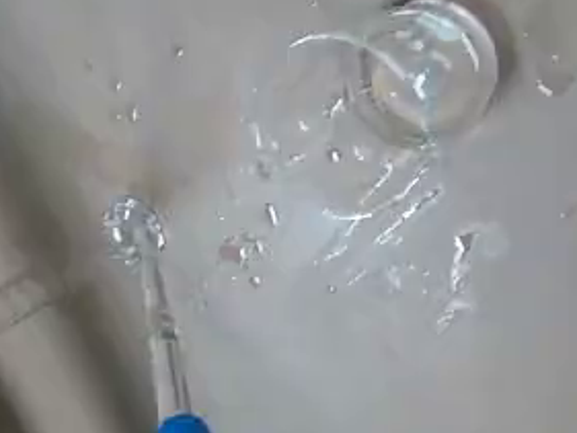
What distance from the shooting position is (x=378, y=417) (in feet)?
1.938

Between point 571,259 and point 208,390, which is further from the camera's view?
point 208,390

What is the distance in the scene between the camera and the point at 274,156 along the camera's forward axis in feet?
1.816

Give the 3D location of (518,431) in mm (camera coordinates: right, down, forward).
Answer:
(154, 146, 535)

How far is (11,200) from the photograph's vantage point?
716 millimetres

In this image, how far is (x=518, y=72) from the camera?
0.452 metres

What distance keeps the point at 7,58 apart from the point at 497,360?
1.479 ft

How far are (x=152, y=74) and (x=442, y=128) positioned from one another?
22.0 centimetres

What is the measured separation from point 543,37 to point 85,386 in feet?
1.760

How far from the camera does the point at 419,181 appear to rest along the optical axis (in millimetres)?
506

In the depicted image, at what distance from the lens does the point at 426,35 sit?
0.469m

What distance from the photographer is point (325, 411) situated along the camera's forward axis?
617 mm

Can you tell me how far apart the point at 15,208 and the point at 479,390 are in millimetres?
438

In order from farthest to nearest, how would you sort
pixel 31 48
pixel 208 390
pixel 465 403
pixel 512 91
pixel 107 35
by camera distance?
pixel 208 390 → pixel 31 48 → pixel 107 35 → pixel 465 403 → pixel 512 91

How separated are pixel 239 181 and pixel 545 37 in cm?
23.2

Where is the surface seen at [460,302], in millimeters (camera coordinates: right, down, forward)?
(111, 57, 523)

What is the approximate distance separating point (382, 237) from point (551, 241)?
0.355 ft

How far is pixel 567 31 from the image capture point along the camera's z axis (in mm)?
432

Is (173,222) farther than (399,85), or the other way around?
(173,222)

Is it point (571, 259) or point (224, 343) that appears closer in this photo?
point (571, 259)

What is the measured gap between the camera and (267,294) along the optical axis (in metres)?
0.602

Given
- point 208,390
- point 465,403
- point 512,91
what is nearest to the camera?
point 512,91

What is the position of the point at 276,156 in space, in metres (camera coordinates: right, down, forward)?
(-0.009, -0.040, 0.554)
